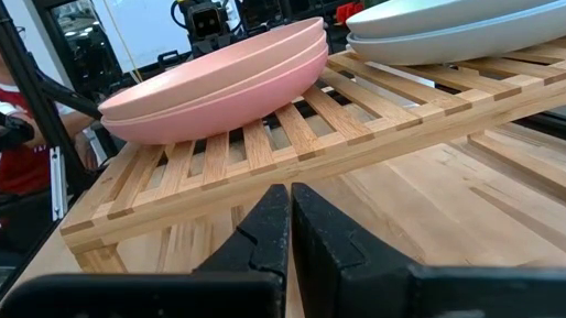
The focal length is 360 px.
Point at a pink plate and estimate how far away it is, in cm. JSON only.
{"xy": [239, 61], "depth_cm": 21.1}
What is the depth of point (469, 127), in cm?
19.2
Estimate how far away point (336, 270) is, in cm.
6.1
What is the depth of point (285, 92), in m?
0.226
